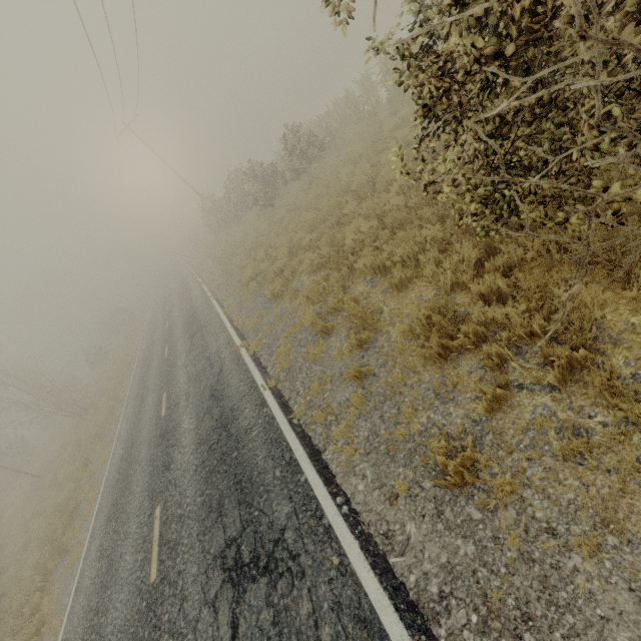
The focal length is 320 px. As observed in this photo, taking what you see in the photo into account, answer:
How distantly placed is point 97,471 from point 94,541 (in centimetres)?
575

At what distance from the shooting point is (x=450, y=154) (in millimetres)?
3053

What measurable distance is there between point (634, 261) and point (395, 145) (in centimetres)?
958

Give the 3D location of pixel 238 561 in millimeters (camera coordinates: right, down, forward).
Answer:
(-1203, 3549, 4723)

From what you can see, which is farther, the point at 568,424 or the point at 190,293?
the point at 190,293

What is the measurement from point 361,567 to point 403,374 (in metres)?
2.47

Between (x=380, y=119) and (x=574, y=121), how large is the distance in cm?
1349

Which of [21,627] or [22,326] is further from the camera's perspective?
[22,326]

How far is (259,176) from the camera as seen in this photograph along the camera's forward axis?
2058cm

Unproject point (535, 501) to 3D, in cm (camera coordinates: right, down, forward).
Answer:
(198, 166, 295)

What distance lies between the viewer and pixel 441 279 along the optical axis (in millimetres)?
5391

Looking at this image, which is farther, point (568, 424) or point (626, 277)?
point (626, 277)

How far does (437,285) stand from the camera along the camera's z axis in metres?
5.73

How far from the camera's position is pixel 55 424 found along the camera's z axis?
34.5 meters

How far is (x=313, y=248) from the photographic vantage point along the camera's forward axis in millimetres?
10898

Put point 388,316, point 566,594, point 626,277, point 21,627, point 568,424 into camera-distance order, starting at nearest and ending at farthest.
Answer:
point 566,594 < point 568,424 < point 626,277 < point 388,316 < point 21,627

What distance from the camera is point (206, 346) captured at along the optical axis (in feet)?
41.1

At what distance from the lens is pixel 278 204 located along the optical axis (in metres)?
19.1

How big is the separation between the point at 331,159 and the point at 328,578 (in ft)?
55.3

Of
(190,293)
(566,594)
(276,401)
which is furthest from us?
(190,293)

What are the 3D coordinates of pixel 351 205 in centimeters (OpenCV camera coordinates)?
(97, -363, 1016)

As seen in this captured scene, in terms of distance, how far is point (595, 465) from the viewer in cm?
268
